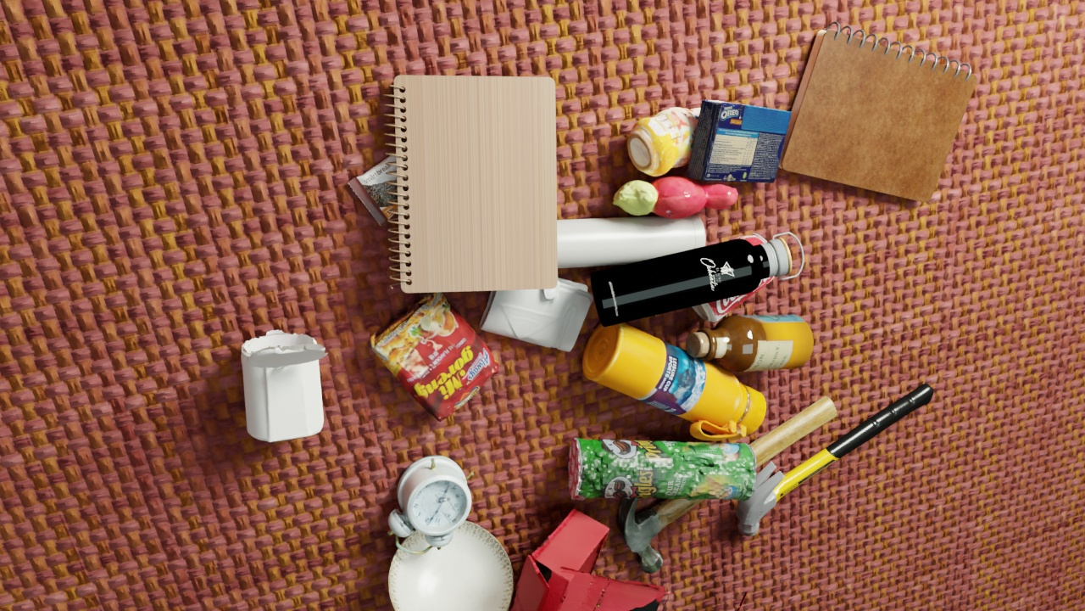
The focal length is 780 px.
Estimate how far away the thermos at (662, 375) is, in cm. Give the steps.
Edge pixels: (589, 338), (759, 427)
Physical size across the line of sight: about 22.9 cm
Size in pixels = sqrt((759 - 589)^2 + (427 - 338)^2) = 192 px
Depth = focal length * physical size / size in pixels = 780 * 22.9 / 192 = 93.0 cm
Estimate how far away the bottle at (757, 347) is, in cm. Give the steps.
Edge pixels: (686, 345), (813, 343)
Physical size across the line of sight: about 15.2 cm
Size in pixels = sqrt((813 - 686)^2 + (345 - 343)^2) = 127 px
Depth = focal length * physical size / size in pixels = 780 * 15.2 / 127 = 93.4 cm
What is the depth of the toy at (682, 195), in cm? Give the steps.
Edge pixels: (613, 197), (738, 197)
Physical size across the line of sight: about 13.4 cm
Size in pixels = 738 - 613 = 125 px
Depth = focal length * physical size / size in pixels = 780 * 13.4 / 125 = 83.6 cm
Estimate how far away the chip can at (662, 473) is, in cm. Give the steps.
Edge pixels: (568, 468), (755, 469)
Physical size across the line of sight: about 22.8 cm
Size in pixels = sqrt((755 - 568)^2 + (469 - 468)^2) = 187 px
Depth = focal length * physical size / size in pixels = 780 * 22.8 / 187 = 95.1 cm
